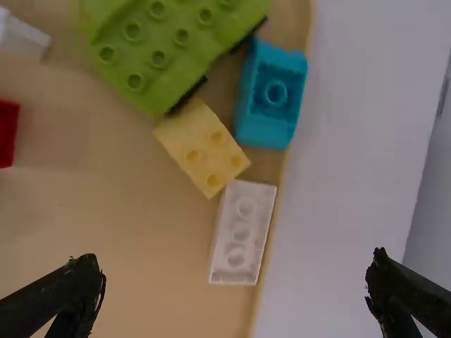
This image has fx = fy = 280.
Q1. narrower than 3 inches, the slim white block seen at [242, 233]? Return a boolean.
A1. True

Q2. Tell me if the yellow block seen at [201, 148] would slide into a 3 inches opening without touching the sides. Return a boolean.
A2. True

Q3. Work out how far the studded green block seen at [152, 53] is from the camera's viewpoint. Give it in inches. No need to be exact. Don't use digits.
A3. Five inches.

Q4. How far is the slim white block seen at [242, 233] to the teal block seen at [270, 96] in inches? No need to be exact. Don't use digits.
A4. Three inches.

